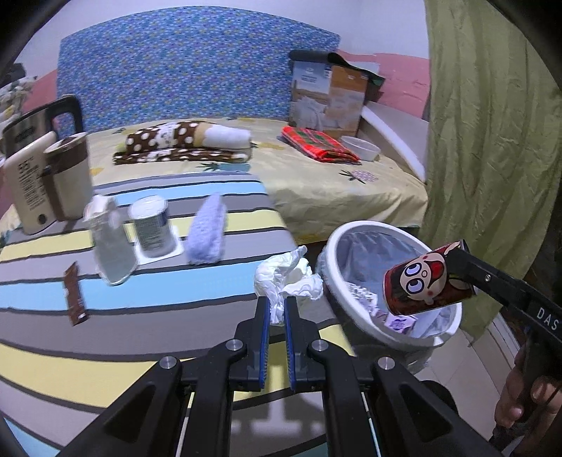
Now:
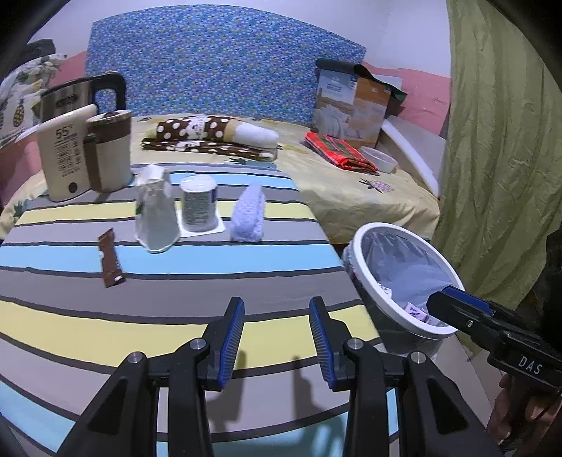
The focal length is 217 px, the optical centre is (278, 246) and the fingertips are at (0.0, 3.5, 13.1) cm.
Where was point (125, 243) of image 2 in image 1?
[87, 276]
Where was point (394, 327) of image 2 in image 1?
[373, 343]
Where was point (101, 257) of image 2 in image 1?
[66, 294]
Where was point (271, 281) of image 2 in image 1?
[231, 307]
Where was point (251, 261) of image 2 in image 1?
[207, 286]
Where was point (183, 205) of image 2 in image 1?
[136, 231]
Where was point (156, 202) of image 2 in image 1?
[102, 236]
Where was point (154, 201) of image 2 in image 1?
[100, 235]
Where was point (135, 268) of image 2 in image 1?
[97, 303]
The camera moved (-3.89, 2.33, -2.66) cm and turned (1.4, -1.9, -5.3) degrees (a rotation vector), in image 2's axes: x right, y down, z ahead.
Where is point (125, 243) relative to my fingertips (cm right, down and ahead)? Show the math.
In image 1: (87, 276)
Lens distortion: too large to triangulate
Depth: about 21.8 cm
Right of the camera: about -18.9 cm
Down from the camera: about -0.4 cm
Offset = (right, down, depth) - fingertips = (-18.9, -0.4, 21.8) - (0.0, 3.5, 13.1) = (-18.9, -3.9, 8.7) cm
Between the fingers? no
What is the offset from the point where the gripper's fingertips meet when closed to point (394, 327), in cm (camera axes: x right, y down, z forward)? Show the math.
In image 1: (373, 343)
Lens distortion: noticeable, but triangulation still works here
Corrected for the turn = (373, 343) rotated by (-1.4, 1.9, 5.3) degrees = (373, 360)
Parallax in y = 360 - 327 = 33 px
Pixels from centre = 360 - 246 = 114 px
Depth = (focal length * move down - pixels from centre * move ahead) / parallax = (217 * 2.33 - 114 * (-2.66)) / 33 = (505.61 - (-303.24)) / 33 = 808.85 / 33 = 24.5 cm
Right of the camera: about 15.5 cm
Down from the camera: about 10.9 cm
Offset = (right, down, depth) - fingertips = (15.5, 10.9, 24.5) - (0.0, 3.5, 13.1) = (15.5, 7.4, 11.4) cm
Between the fingers? no
